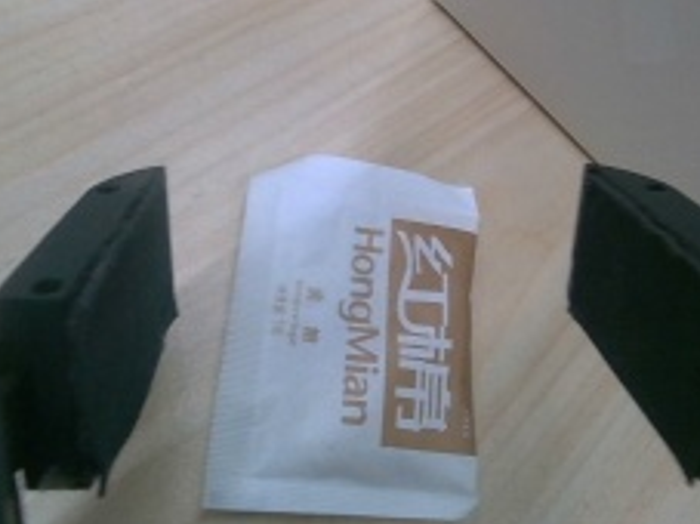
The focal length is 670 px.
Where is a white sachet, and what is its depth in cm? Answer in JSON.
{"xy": [356, 340], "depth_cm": 12.6}
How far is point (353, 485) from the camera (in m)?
0.116
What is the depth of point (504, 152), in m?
0.161
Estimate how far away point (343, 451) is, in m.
0.117
